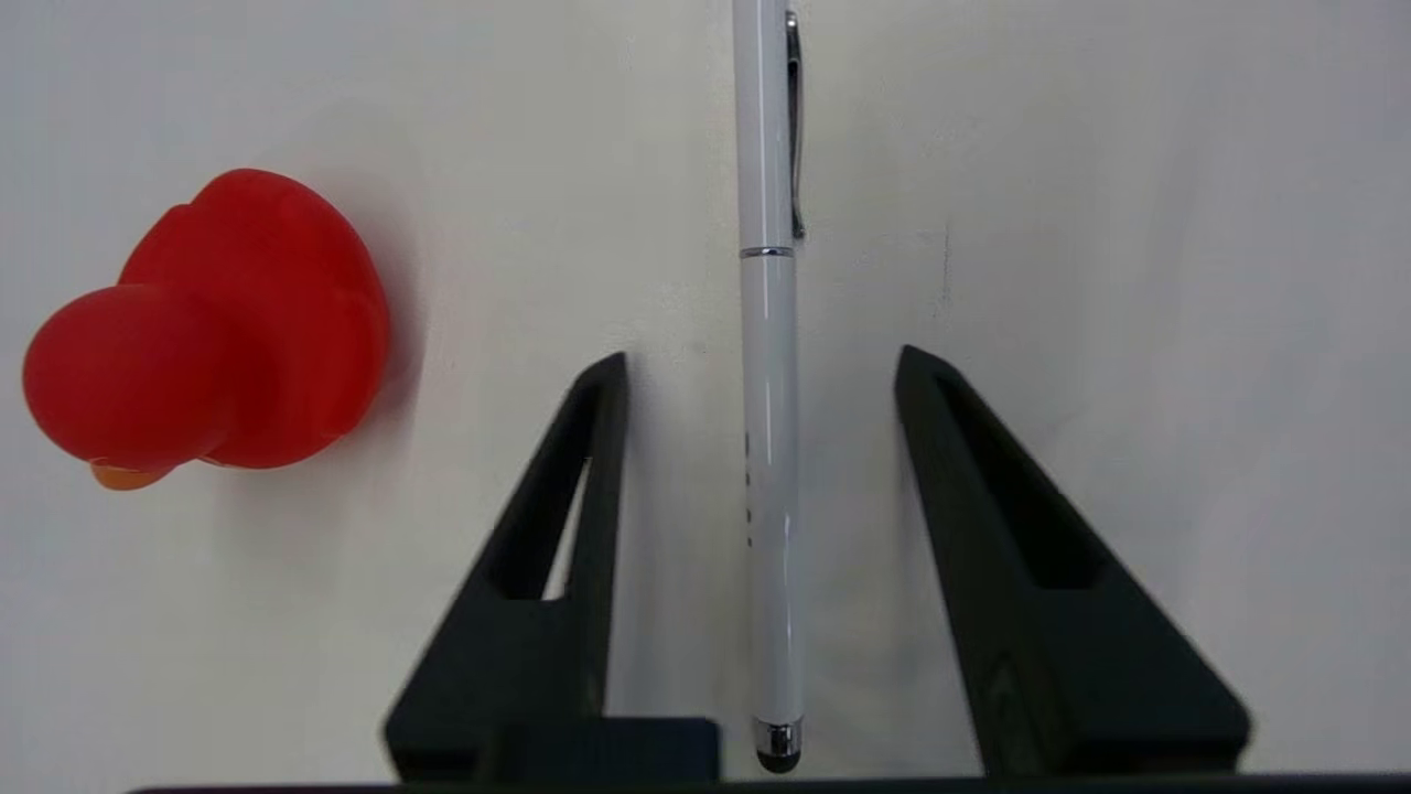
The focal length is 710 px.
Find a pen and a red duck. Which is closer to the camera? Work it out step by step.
Pen: at (769, 441), depth ≈ 12.8 cm
Red duck: at (211, 332), depth ≈ 10.6 cm
Depths: 10.6 < 12.8
Answer: red duck
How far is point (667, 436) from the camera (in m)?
0.133
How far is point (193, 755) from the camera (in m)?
0.148
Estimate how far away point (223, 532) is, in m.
0.143
